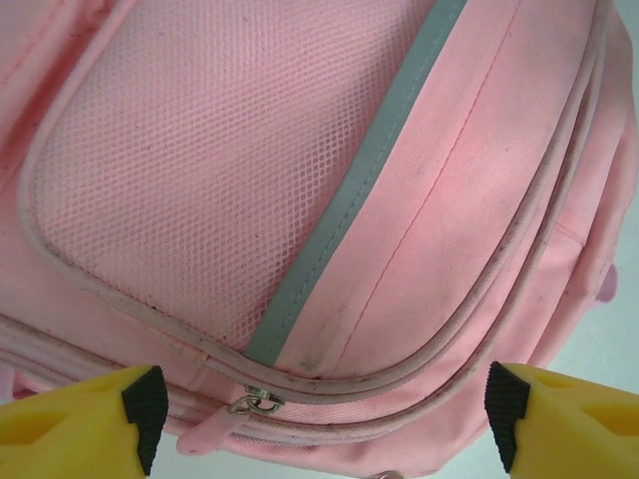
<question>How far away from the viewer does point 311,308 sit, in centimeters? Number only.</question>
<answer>12.1</answer>
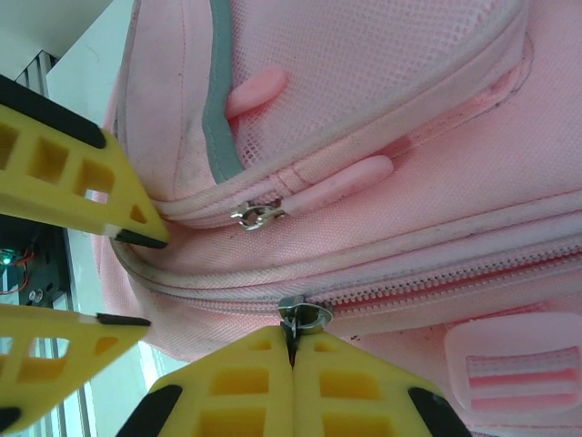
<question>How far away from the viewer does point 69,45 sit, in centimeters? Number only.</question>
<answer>55.3</answer>
